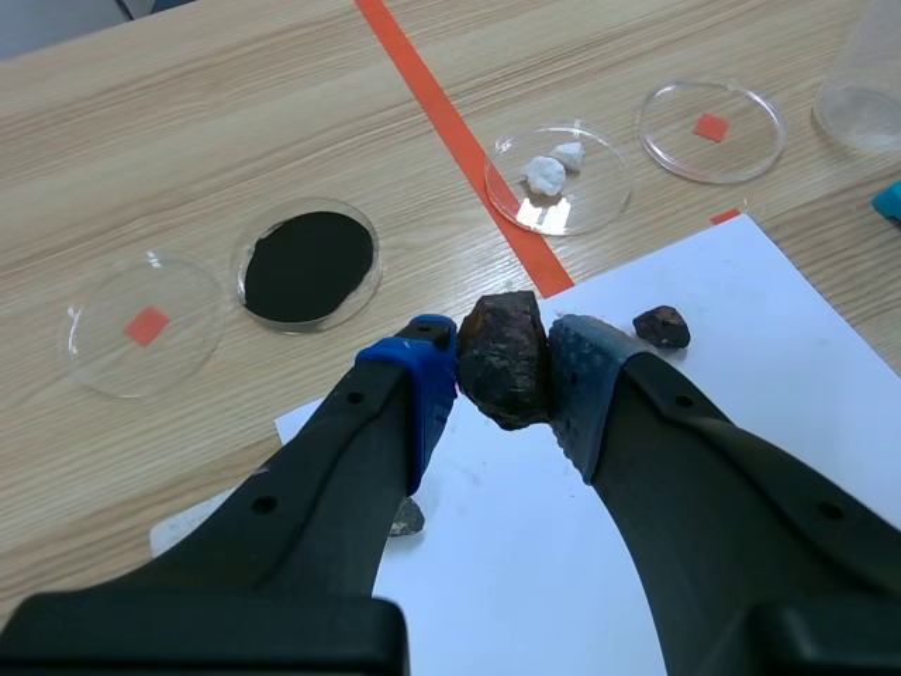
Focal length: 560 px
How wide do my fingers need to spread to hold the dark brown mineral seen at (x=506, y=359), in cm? Roughly 2.3 cm.
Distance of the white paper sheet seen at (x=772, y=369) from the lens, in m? I'd estimate 0.286 m.
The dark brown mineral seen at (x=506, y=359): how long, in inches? 1.3 in.
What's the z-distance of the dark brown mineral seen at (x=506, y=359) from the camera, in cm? 13.1 cm or so.
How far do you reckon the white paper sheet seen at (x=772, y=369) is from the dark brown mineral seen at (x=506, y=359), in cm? Looks like 21.8 cm.
